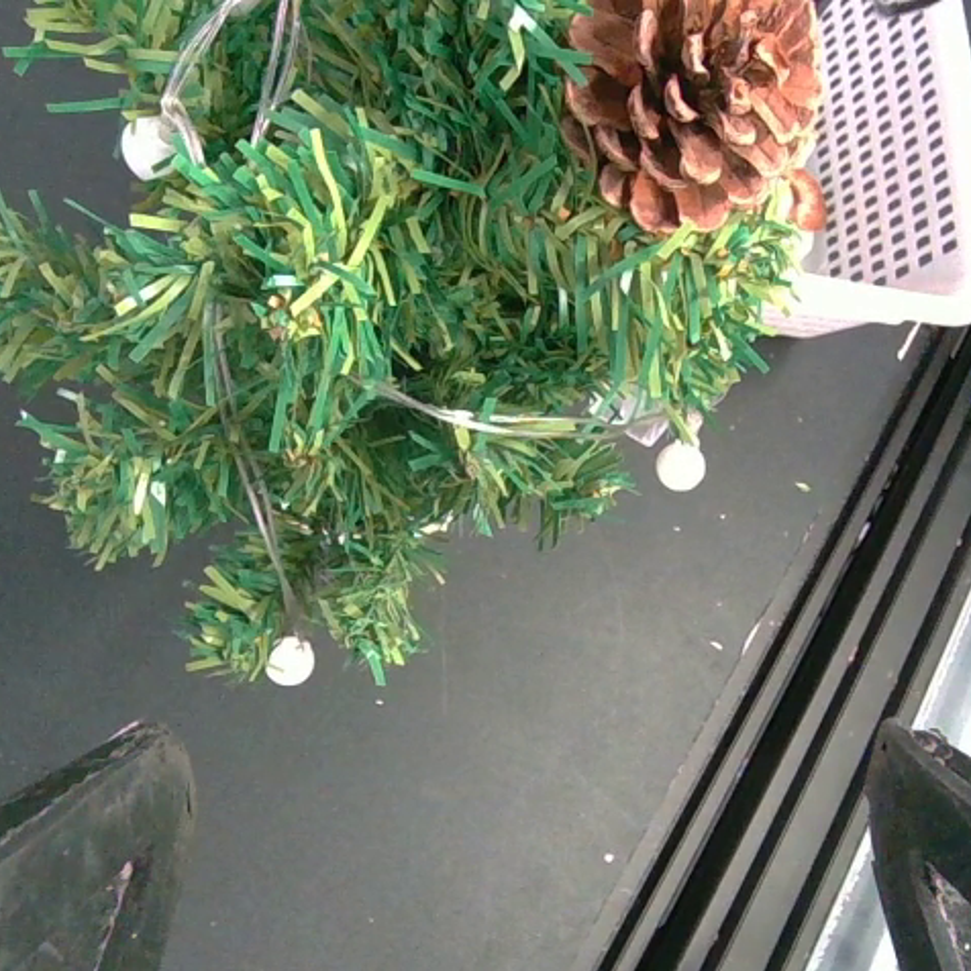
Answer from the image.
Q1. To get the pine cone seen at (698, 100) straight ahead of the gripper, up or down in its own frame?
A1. Shift up.

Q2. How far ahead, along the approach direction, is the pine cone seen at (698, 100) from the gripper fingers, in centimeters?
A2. Looks like 6.4 centimeters.

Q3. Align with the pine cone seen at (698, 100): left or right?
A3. For the pine cone seen at (698, 100), it's right.

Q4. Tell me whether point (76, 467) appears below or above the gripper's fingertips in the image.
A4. Point (76, 467) appears above the gripper's fingertips in the image.

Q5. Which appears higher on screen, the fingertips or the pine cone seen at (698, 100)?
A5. The pine cone seen at (698, 100) is higher in the photo.

